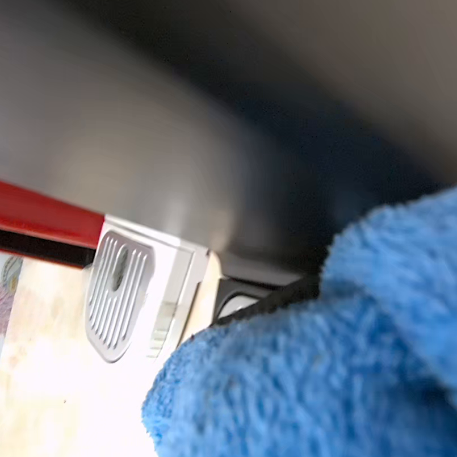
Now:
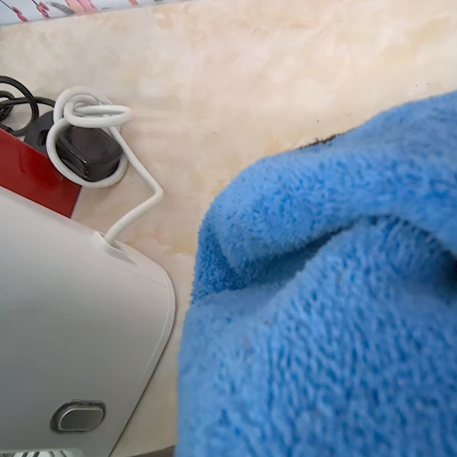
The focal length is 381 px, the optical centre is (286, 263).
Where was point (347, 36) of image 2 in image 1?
out of view
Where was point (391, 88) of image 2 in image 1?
out of view
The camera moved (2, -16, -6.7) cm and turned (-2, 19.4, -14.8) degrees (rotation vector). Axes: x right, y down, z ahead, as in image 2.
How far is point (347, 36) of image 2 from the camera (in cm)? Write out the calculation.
Same point in image 1: out of view, so can't triangulate
Depth ≈ 29.4 cm
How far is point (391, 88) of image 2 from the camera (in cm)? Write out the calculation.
Same point in image 1: out of view, so can't triangulate
Depth ≈ 26.4 cm
